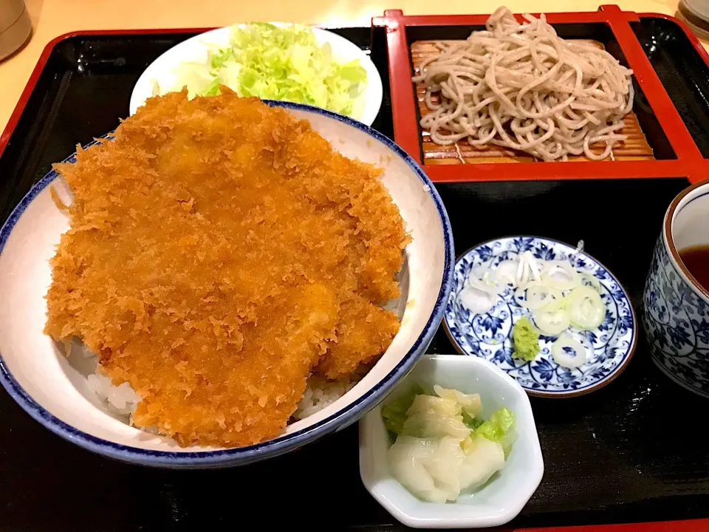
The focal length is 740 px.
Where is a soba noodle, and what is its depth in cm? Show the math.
Pixel: (526, 91)
Endpoints: (413, 78), (632, 103)
Size in pixels = sqrt((632 - 413)^2 + (103 - 78)^2) = 220 px
True size ≈ 12.3 cm
Distance = focal length * true size / size in pixels = 740 * 12.3 / 220 = 41.4 cm
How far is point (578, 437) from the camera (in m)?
0.31
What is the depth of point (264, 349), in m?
0.26
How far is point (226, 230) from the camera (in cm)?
27.7
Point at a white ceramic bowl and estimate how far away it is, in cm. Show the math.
Pixel: (222, 40)
Endpoints: (151, 64), (377, 71)
Size in pixels = sqrt((377 - 151)^2 + (71 - 64)^2) = 226 px
True size ≈ 12.8 cm
Distance = focal length * true size / size in pixels = 740 * 12.8 / 226 = 41.9 cm
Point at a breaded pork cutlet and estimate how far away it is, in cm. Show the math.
Pixel: (223, 263)
Endpoints: (69, 210), (397, 325)
Size in pixels = sqrt((397 - 69)^2 + (325 - 210)^2) = 348 px
True size ≈ 12.6 cm
Distance = focal length * true size / size in pixels = 740 * 12.6 / 348 = 26.8 cm
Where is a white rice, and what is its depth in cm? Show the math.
Pixel: (130, 398)
Endpoints: (88, 383), (349, 389)
Size in pixels = sqrt((349 - 88)^2 + (389 - 383)^2) = 261 px
True size ≈ 9.4 cm
Distance = focal length * true size / size in pixels = 740 * 9.4 / 261 = 26.7 cm
